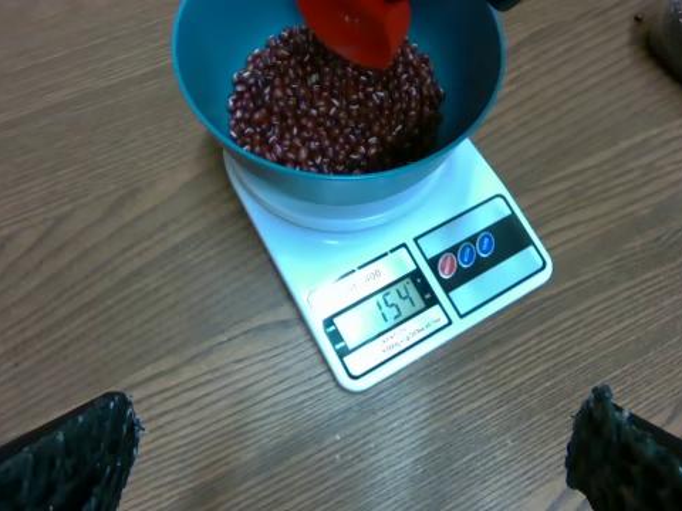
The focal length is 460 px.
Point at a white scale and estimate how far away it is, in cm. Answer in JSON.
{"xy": [404, 264], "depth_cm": 27.5}
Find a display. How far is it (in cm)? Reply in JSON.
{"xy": [397, 303], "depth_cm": 26.9}
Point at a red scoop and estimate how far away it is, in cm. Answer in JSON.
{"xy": [358, 27], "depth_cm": 24.6}
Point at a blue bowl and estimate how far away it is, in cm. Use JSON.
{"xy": [223, 29], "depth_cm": 25.8}
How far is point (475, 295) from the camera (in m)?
0.275
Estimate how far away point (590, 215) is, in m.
0.318
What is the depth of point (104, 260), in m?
0.287
